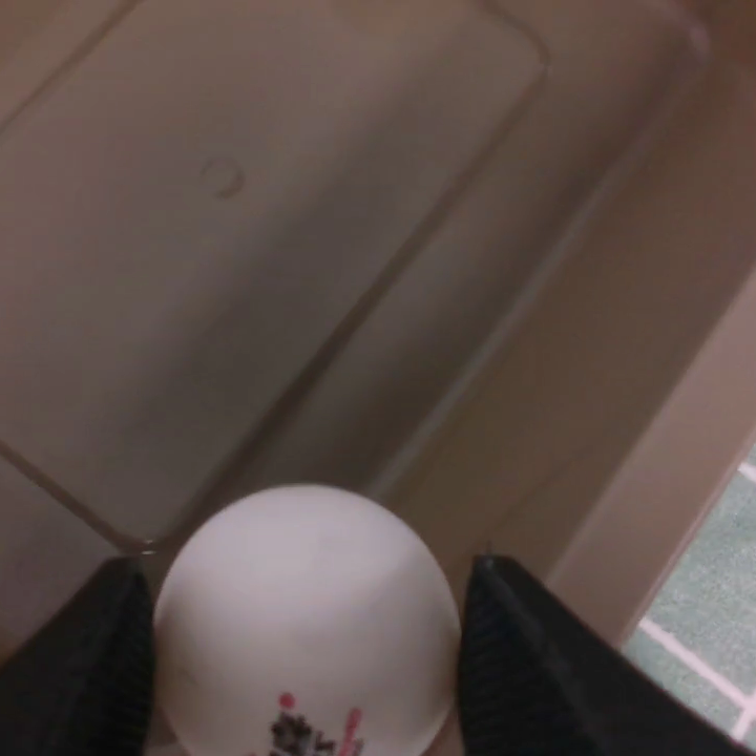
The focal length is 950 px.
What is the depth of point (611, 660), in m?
0.089
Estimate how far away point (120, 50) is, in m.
0.251
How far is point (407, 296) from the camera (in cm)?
23.8
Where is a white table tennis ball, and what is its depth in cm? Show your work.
Location: (309, 626)
Edge pixels: (155, 621), (458, 621)
Span in the image = 458 - 155 = 303 px
Real span ≈ 3.6 cm
Distance from the camera = focal length · real span / span in the image = 950 · 3.6 / 303 = 11.3 cm
